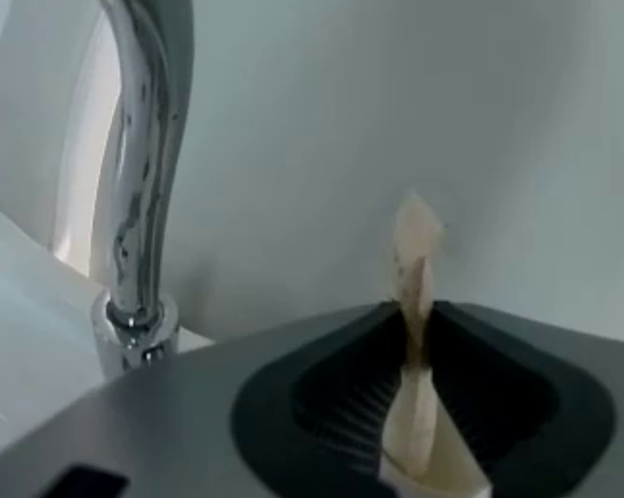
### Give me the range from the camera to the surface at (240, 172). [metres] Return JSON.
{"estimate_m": 0.320}

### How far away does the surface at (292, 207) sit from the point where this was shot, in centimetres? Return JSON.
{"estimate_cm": 32.6}

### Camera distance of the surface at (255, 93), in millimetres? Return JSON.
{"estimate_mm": 281}

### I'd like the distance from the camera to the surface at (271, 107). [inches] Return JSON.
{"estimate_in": 11.2}

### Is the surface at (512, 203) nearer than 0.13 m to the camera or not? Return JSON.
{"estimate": false}

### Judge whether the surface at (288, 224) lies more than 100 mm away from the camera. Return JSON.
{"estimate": true}

